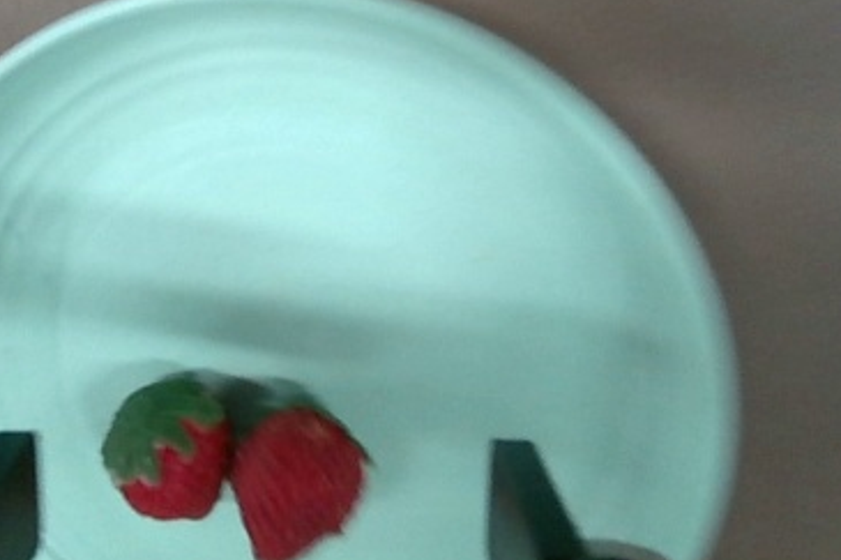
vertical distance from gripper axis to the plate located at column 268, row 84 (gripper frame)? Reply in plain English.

76 millimeters up relative to the gripper axis.

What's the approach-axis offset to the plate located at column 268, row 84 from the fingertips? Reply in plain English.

44 millimeters forward.

